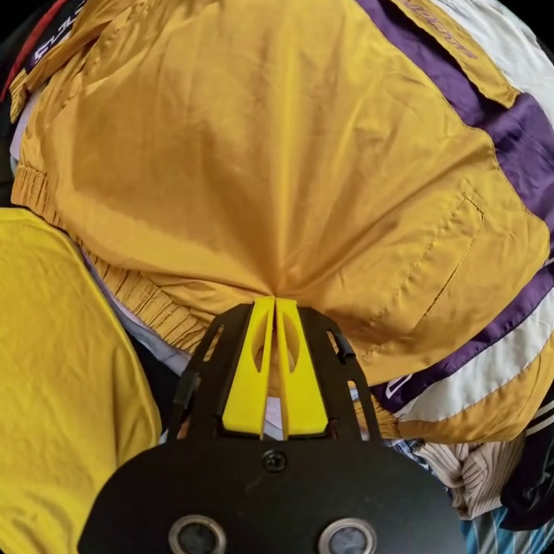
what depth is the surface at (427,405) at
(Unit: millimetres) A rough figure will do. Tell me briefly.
Somewhere near 158 millimetres.
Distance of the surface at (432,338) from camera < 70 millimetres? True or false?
false
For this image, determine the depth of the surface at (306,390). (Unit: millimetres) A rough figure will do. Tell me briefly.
Looks like 65 millimetres.
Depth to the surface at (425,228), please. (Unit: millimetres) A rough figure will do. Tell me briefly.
I'd estimate 118 millimetres.
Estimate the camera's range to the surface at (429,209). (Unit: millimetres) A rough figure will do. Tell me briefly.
The surface at (429,209) sits about 117 millimetres away.
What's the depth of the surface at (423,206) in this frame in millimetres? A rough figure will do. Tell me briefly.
Close to 117 millimetres.
